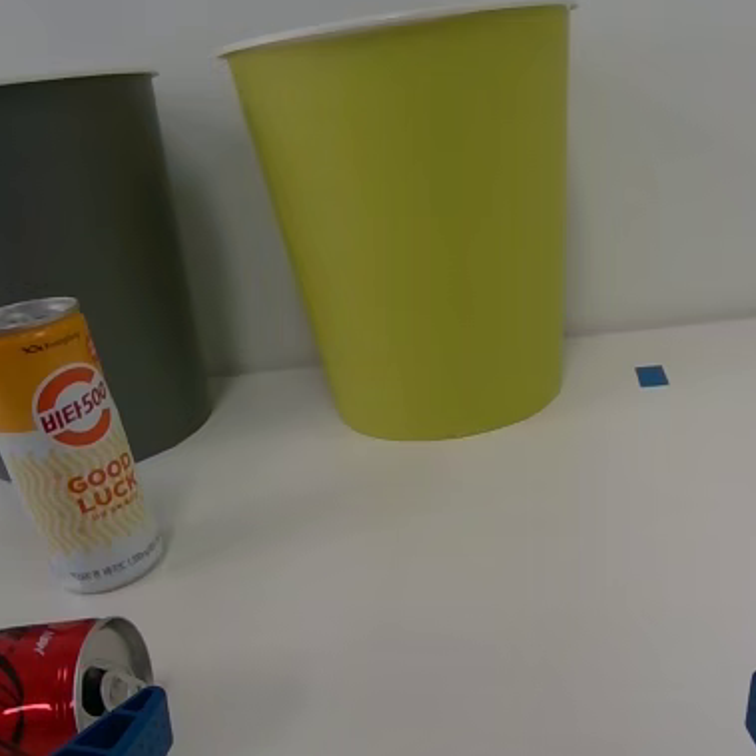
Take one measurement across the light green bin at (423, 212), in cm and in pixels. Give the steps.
Physical span ≈ 22.9 cm
Edges: (394, 16), (446, 438)
Span in pixels = √((446 - 394)² + (438 - 16)²) = 425 px
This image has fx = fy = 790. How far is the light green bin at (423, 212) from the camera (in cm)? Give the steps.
Depth = focal length × physical span / span in pixels = 790 × 22.9 / 425 = 42.6 cm
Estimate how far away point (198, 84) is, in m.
0.556
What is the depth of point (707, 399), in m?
0.492
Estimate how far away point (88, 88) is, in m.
0.427
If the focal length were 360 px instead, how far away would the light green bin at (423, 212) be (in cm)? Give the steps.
Depth = focal length × physical span / span in pixels = 360 × 22.9 / 425 = 19.4 cm
